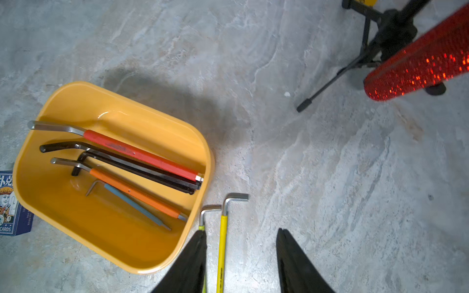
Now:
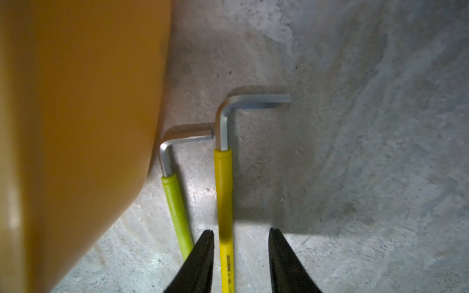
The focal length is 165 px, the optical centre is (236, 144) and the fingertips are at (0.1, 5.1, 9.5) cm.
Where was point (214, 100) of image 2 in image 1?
[223, 196]
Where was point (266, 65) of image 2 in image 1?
[241, 186]
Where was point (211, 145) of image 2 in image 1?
[220, 213]
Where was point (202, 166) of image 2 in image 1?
[215, 222]
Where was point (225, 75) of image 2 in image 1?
[227, 188]
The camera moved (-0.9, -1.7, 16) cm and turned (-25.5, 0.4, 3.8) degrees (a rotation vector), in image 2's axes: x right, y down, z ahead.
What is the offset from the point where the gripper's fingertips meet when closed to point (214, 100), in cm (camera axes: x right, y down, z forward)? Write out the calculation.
In image 1: (223, 196)
Lens distortion: small, but non-square pixels can throw off triangulation
Estimated depth: about 8.2 cm
Right of the camera = (x - centre x) * depth / focal length = (214 - 236) * 8.2 / 165 = -1.1 cm
Down from the camera = (y - centre y) * depth / focal length = (100 - 144) * 8.2 / 165 = -2.2 cm
Offset = (right, down, depth) - fingertips = (-1.1, -2.2, 8.2) - (0.1, 5.1, 9.5) = (-1.2, -7.3, -1.3) cm
Would closing now pinch that exact spot? no
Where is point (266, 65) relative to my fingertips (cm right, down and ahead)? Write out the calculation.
In image 1: (241, 186)
Lens distortion: small, but non-square pixels can throw off triangulation
Estimated depth: about 7.5 cm
Right of the camera: about 1.4 cm
Down from the camera: about -3.4 cm
Offset = (right, down, depth) - fingertips = (1.4, -3.4, 7.5) - (0.1, 5.1, 9.5) = (1.3, -8.5, -2.0) cm
Would closing now pinch that exact spot? no
